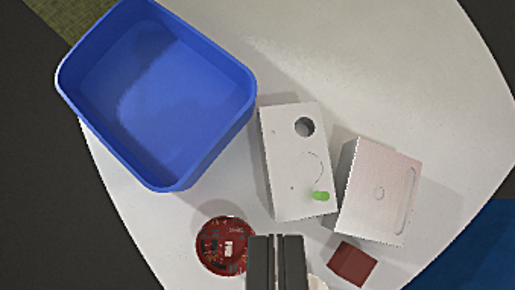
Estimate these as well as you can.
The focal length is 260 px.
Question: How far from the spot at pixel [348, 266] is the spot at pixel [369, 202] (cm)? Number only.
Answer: 10

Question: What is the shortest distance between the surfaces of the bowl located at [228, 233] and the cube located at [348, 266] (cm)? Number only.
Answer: 12

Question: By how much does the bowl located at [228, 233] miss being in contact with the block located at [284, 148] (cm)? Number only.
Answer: 3

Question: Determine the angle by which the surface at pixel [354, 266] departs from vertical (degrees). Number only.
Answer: 89

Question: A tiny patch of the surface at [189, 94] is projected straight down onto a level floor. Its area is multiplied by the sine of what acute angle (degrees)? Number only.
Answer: 90

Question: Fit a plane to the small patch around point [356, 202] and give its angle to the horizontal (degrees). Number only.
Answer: 0

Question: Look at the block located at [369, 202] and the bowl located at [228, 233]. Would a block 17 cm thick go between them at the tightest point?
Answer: no

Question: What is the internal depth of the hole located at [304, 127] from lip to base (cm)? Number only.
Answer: 3

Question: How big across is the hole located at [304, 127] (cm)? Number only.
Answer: 3

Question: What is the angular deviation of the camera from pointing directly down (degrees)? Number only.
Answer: 10

